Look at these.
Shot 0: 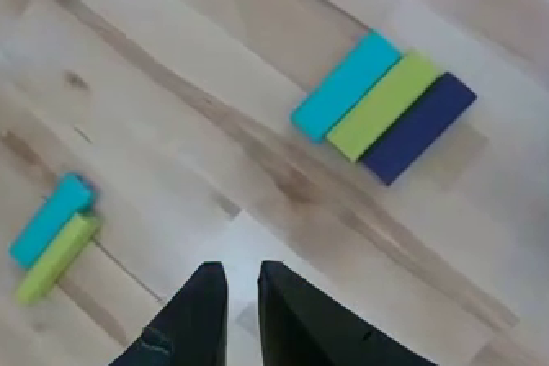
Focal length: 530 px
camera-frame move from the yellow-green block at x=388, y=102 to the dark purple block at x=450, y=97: 0.035 meters to the right, 0.002 meters up and 0.008 meters back
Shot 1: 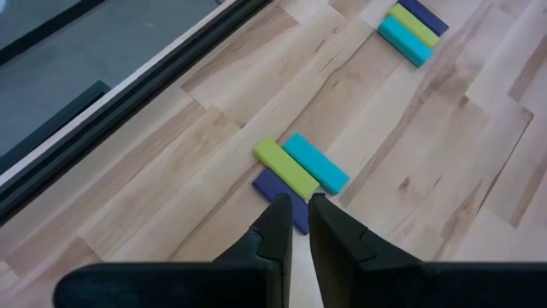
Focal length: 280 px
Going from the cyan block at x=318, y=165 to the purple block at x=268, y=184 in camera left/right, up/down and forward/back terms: 0.052 meters to the left, 0.019 meters down and 0.011 meters back.
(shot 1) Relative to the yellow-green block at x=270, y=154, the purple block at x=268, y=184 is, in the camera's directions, 0.002 meters to the left, 0.031 meters down and 0.009 meters back.
